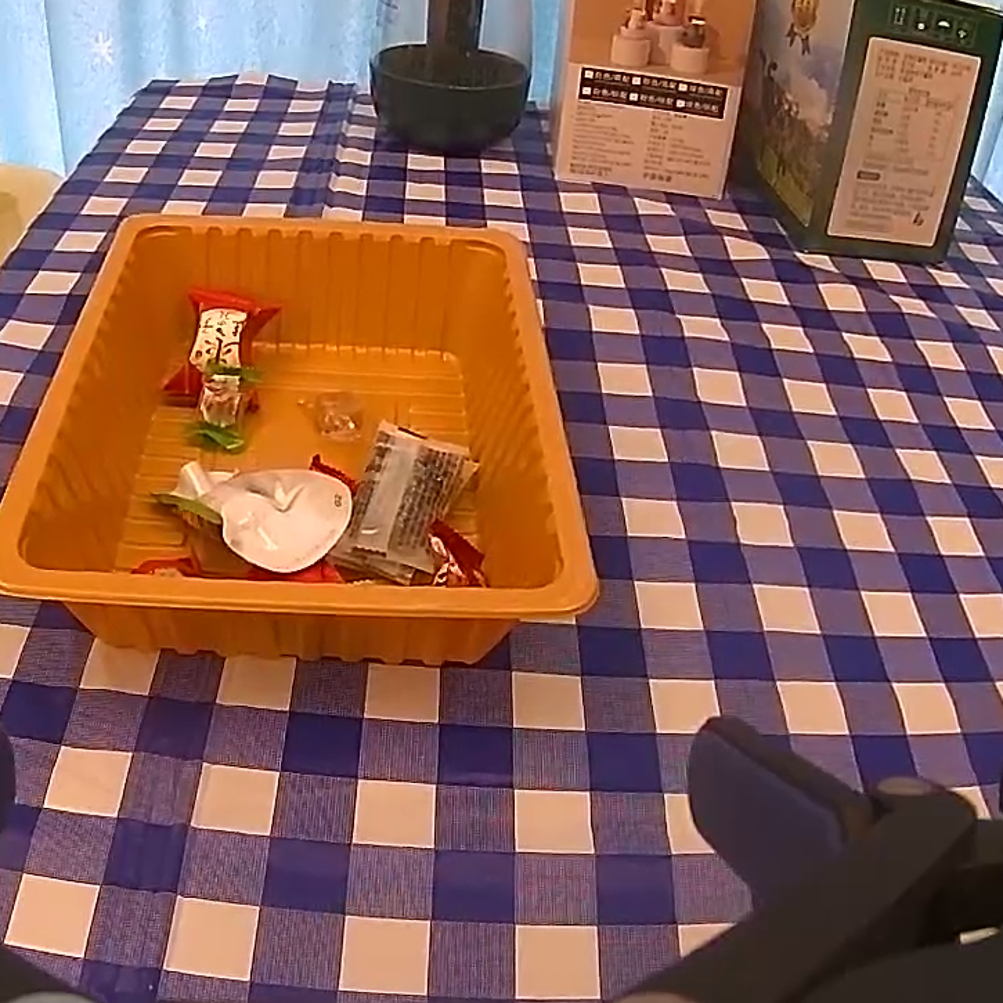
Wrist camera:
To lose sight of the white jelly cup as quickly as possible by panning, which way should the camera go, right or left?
right

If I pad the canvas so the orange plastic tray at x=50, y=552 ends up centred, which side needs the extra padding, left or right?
left

